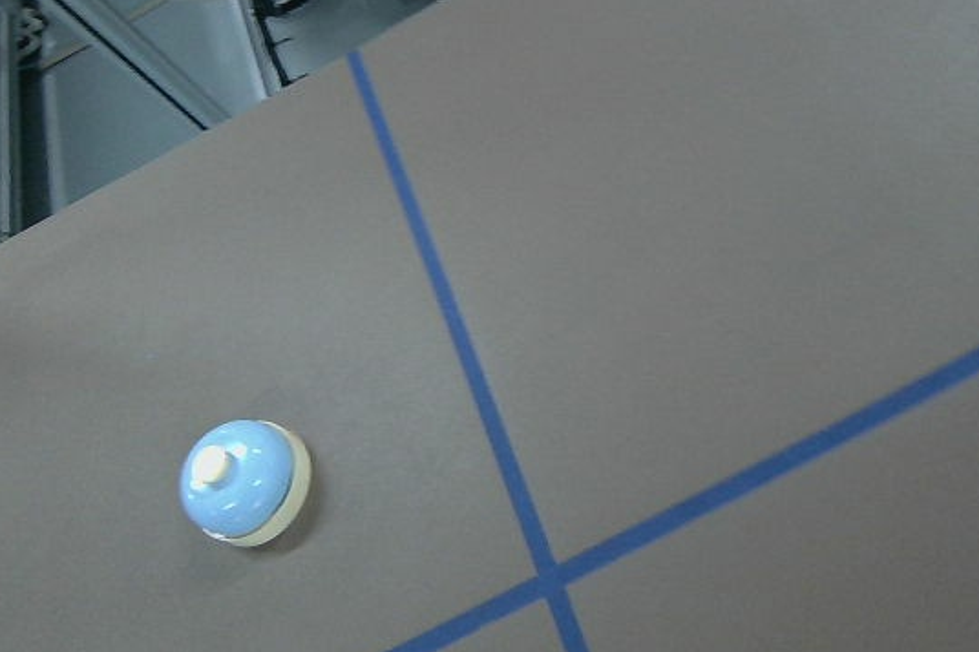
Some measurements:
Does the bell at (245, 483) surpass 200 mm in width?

Nope.

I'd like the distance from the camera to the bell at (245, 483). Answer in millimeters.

423 mm, roughly.

